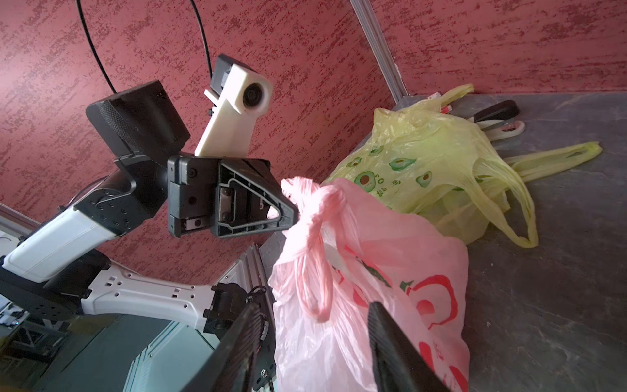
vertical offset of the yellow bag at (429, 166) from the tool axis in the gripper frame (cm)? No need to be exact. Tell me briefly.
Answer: Go 7 centimeters down.
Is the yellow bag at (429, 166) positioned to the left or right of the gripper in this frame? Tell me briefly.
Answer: I'm going with right.
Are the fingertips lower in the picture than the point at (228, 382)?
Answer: No.
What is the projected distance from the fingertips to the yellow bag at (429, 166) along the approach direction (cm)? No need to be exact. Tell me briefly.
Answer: 37 centimeters from the fingertips.
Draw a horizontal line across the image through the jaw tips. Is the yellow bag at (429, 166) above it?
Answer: Yes.
